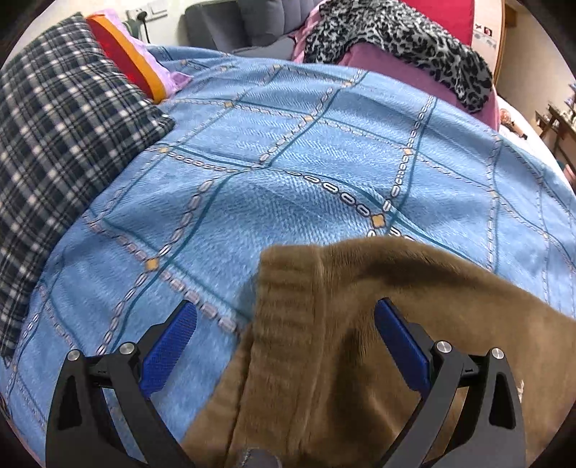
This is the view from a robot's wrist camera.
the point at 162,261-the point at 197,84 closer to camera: The point at 162,261.
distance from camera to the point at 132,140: 22.2 cm.
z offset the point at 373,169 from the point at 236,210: 2.7 cm.
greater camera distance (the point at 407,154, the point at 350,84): The point at 350,84.
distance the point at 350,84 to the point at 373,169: 18.7 cm.
